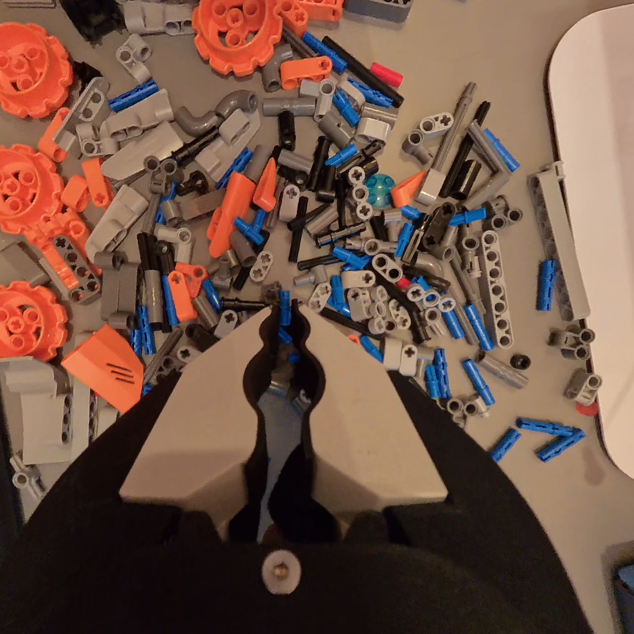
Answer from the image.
- For the point at (84,362) and the point at (391,470), which is farther from the camera?
A. the point at (84,362)
B. the point at (391,470)
- A. the point at (84,362)
- For the point at (587,355) and the point at (505,498), which is farther from the camera?
A. the point at (505,498)
B. the point at (587,355)
- B. the point at (587,355)
- For the point at (462,142) and the point at (122,450), which is farther from the camera?
A. the point at (122,450)
B. the point at (462,142)
- B. the point at (462,142)
